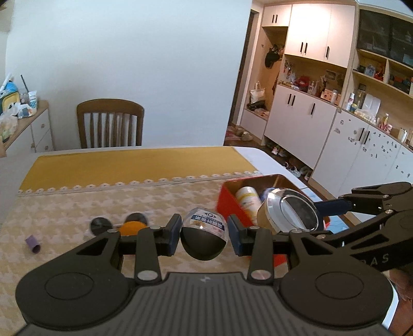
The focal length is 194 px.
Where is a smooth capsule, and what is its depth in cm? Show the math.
Pixel: (203, 234)
Edges: (181, 228), (226, 242)
Apparent span = √((226 − 181)² + (242 − 228)²) = 47 px
Actual span ≈ 3.6 cm
Distance = focal length × actual span / apparent span = 194 × 3.6 / 47 = 14.9 cm
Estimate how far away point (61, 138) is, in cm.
97.8
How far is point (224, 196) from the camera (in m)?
0.371
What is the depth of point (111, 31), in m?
0.785
